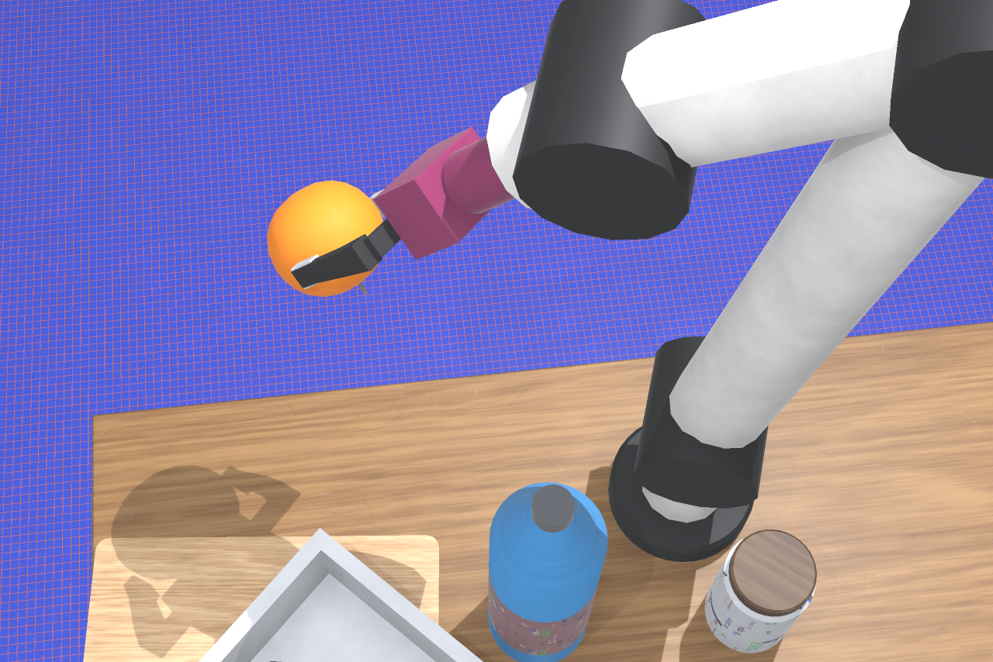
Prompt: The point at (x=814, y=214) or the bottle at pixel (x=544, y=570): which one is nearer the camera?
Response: The point at (x=814, y=214).

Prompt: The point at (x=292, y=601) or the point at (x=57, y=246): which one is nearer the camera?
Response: The point at (x=292, y=601).

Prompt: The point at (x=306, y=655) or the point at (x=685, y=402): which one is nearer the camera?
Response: The point at (x=685, y=402).

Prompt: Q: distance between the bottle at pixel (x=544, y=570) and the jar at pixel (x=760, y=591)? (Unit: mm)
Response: About 215 millimeters.

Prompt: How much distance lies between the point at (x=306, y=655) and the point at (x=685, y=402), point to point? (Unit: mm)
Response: About 419 millimeters.

